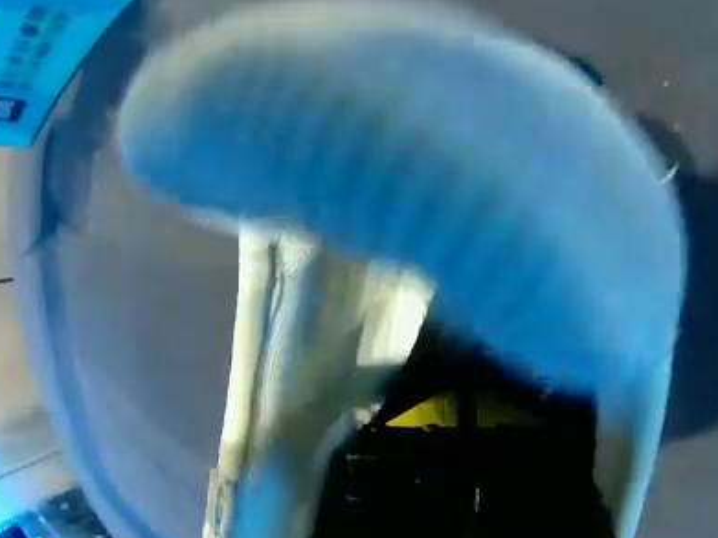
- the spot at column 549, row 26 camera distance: 4.1 inches
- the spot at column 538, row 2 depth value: 4.1 inches
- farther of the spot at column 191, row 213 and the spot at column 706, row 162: the spot at column 191, row 213
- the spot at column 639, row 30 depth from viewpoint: 3.5 inches
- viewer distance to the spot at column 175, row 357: 8.6 inches
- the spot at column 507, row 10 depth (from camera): 4.3 inches
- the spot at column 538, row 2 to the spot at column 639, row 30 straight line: 1.5 inches
